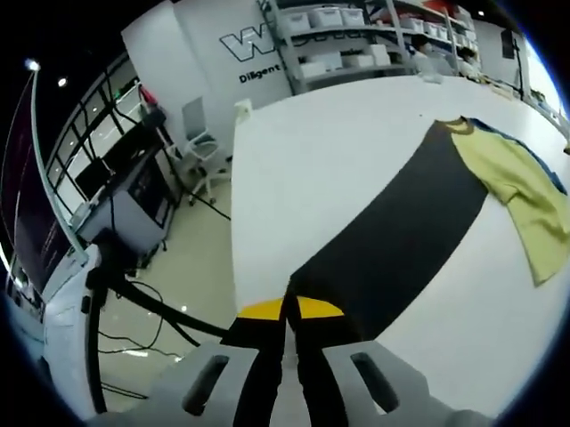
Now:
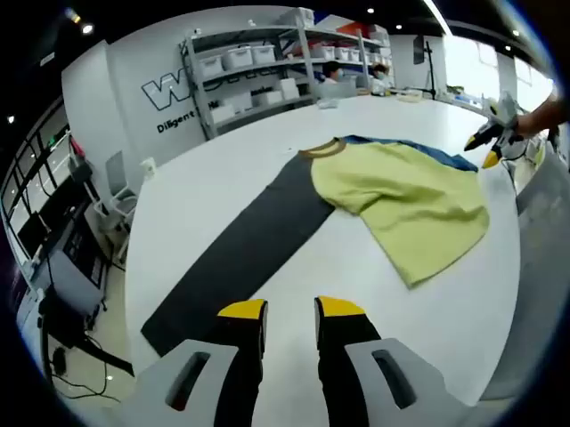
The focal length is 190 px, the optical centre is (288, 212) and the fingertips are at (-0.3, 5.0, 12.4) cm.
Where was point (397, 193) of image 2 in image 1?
[528, 194]
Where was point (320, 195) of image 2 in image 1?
[474, 174]
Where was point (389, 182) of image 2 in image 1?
[522, 181]
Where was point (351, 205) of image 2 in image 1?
[501, 194]
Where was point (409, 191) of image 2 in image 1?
[534, 196]
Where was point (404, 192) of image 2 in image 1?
[532, 195]
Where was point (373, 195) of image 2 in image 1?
[513, 189]
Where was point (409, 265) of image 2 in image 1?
[538, 264]
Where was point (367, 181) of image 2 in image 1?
[506, 173]
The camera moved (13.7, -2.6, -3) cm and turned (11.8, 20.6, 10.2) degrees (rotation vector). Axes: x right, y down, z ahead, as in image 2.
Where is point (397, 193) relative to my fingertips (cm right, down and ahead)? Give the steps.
Match in image 1: (528, 194)
Lens distortion: too large to triangulate
Depth by eye ≈ 25.7 cm
Right of the camera ≈ 16.8 cm
Down from the camera ≈ -3.0 cm
Offset = (right, down, depth) - fingertips = (16.8, -3.0, 25.7) - (-0.3, 5.0, 12.4) = (17.1, -8.0, 13.3) cm
Between the fingers? no
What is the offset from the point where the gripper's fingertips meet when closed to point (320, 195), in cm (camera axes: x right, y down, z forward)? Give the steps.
Match in image 1: (474, 174)
Lens distortion: too large to triangulate
Depth by eye ≈ 30.4 cm
Right of the camera ≈ 5.1 cm
Down from the camera ≈ -2.9 cm
Offset = (right, down, depth) - fingertips = (5.1, -2.9, 30.4) - (-0.3, 5.0, 12.4) = (5.4, -7.9, 18.0) cm
Between the fingers? no
